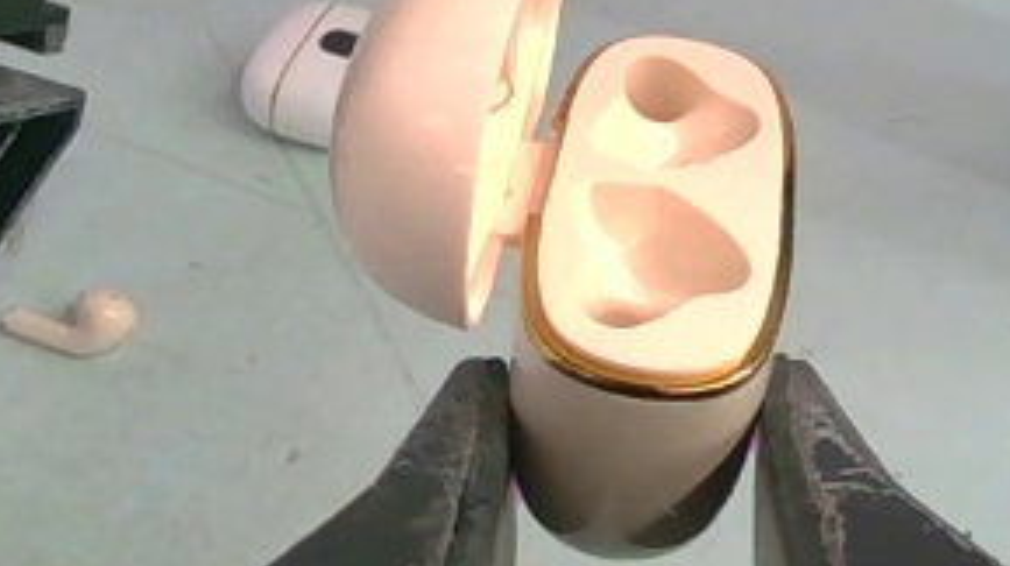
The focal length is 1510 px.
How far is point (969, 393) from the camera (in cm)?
41.1
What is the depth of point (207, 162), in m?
0.43
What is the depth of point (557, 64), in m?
0.49
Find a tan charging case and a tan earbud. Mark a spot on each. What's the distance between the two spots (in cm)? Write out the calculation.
Tan charging case: at (637, 197), depth ≈ 13.1 cm
Tan earbud: at (82, 337), depth ≈ 36.7 cm
Gap across the image ≈ 14.6 cm
Depth gap = 36.7 − 13.1 = 23.6 cm
Straight-line distance = √(gap across the image² + depth gap²) = √(14.6² + 23.6²) = 27.8 cm
